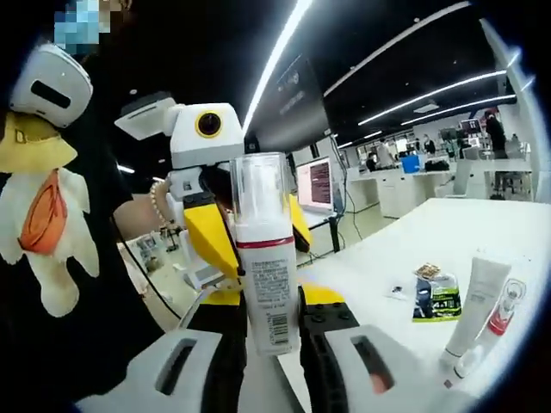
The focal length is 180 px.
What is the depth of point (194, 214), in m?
0.10
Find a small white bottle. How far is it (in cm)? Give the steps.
Position in the image: (264, 241)
Endpoints: (240, 257), (294, 251)
Span in the image = √((294 − 240)² + (257 − 251)²) = 54 px
Physical span ≈ 2.6 cm
Depth = focal length × physical span / span in the image = 180 × 2.6 / 54 = 8.7 cm
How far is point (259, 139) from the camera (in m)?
1.04
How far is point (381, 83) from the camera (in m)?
2.72
